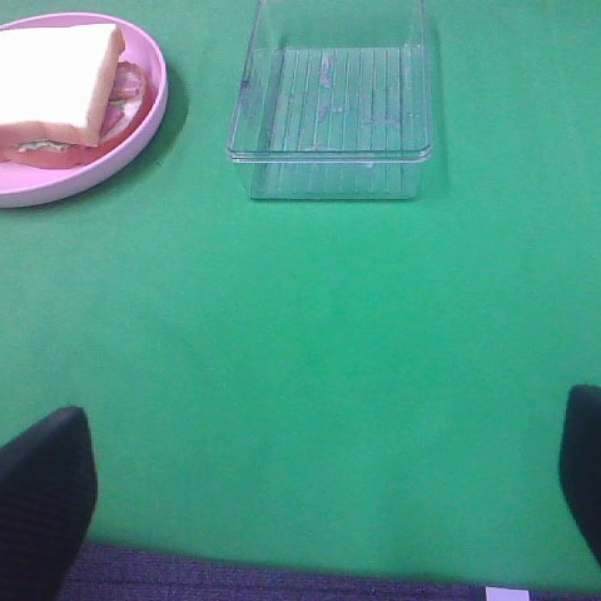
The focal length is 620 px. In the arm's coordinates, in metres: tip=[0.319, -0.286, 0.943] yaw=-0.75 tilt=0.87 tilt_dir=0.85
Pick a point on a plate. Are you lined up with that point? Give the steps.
Plate: pixel (3, 184)
Going straight down, the gripper lands at: (316, 551)
Offset right in the image: about -0.224 m
Offset up in the image: about 0.246 m
Image right, in the arm's axes = (cos(yaw), sin(yaw)) = (cos(-0.75), sin(-0.75)) = (0.732, -0.682)
Image up, in the arm's axes = (-sin(yaw), cos(yaw)) = (0.682, 0.732)
Move = offset right * image right + offset up * image up = -0.224 * (0.732, -0.682) + 0.246 * (0.682, 0.732) = (0.004, 0.333) m
New position = tip + move = (0.319, -0.286) + (0.004, 0.333) = (0.323, 0.047) m
Distance to move = sqrt(0.004^2 + 0.333^2) = 0.333 m
Lined up (within 0.02 m)? 0.333 >= 0.02, so no
